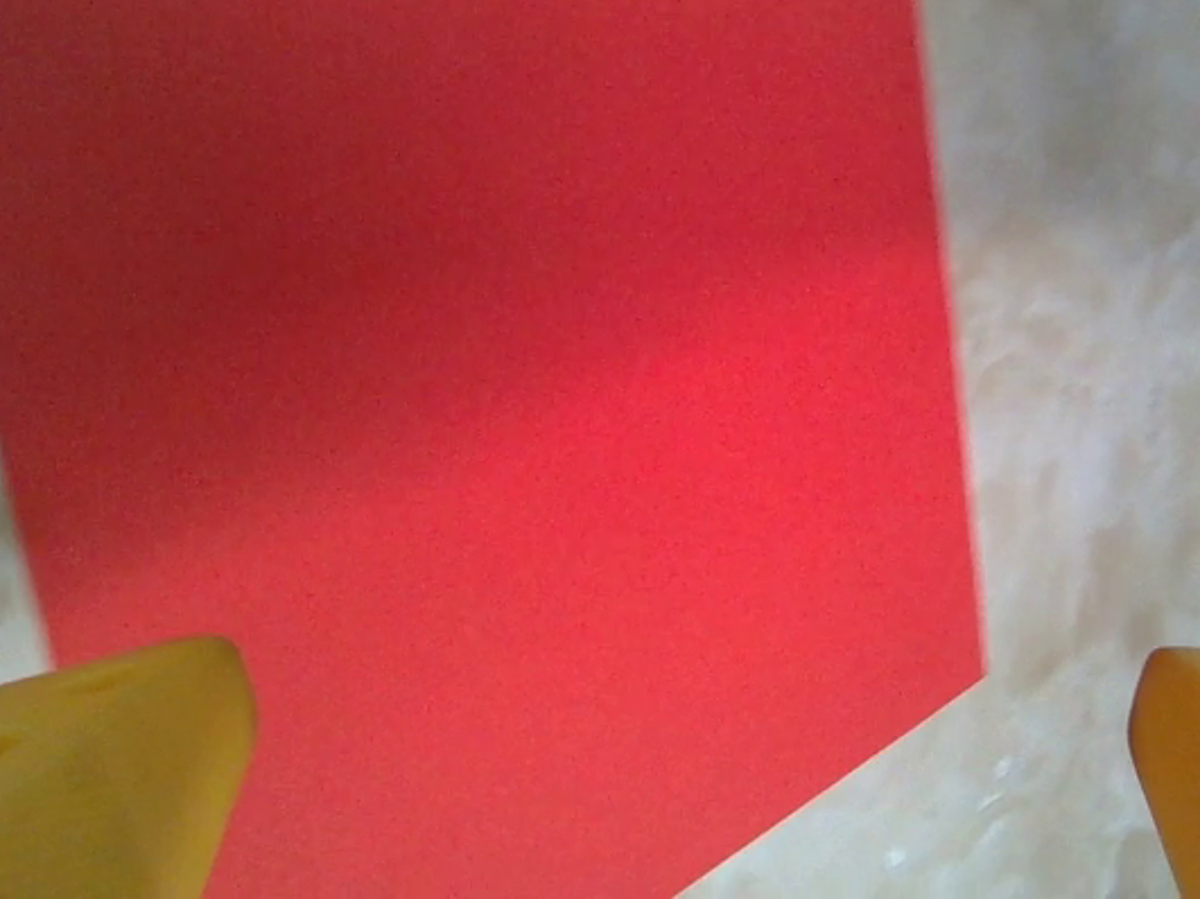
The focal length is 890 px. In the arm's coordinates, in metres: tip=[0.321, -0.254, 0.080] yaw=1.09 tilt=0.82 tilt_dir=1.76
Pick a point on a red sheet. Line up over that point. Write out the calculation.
Red sheet: at (464, 335)
Where the gripper would land: (430, 578)
Error right in the image ≈ 0.005 m
Error up in the image ≈ 0.040 m
Image right, in the arm's axes = (cos(yaw), sin(yaw)) = (cos(1.09), sin(1.09)) = (0.462, 0.887)
Image up, in the arm's axes = (-sin(yaw), cos(yaw)) = (-0.887, 0.462)
Move = error right · image right + error up · image up = 0.005 · (0.462, 0.887) + 0.040 · (-0.887, 0.462) = (-0.033, 0.023) m
Goal = tip + move = (0.321, -0.254) + (-0.033, 0.023) = (0.288, -0.231) m
Distance to move = √((-0.033)² + 0.023²) = 0.040 m
Lined up before the move (within 0.02 m)? 0.040 ≥ 0.02, so no
